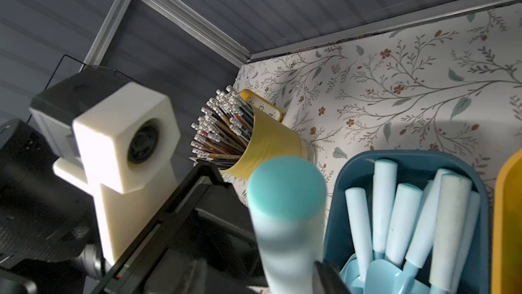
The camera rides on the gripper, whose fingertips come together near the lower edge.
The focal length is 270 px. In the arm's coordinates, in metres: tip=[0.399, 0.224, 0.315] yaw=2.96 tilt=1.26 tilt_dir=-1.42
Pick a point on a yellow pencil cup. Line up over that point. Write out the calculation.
Yellow pencil cup: at (266, 141)
Spot straight below the gripper: (303, 287)
Offset right in the image ≈ -0.169 m
Offset up in the image ≈ 0.217 m
Image right, in the arm's axes = (cos(yaw), sin(yaw)) = (cos(2.96), sin(2.96)) = (-0.984, 0.181)
Image up, in the arm's axes = (-sin(yaw), cos(yaw)) = (-0.181, -0.984)
Move = offset right · image right + offset up · image up = -0.169 · (-0.984, 0.181) + 0.217 · (-0.181, -0.984) = (0.127, -0.244) m
Target = tip + move = (0.399, 0.224) + (0.127, -0.244) = (0.526, -0.020) m
Length of the move = √(0.127² + (-0.244)²) = 0.275 m
Already lined up (within 0.02 m)? 0.275 ≥ 0.02, so no
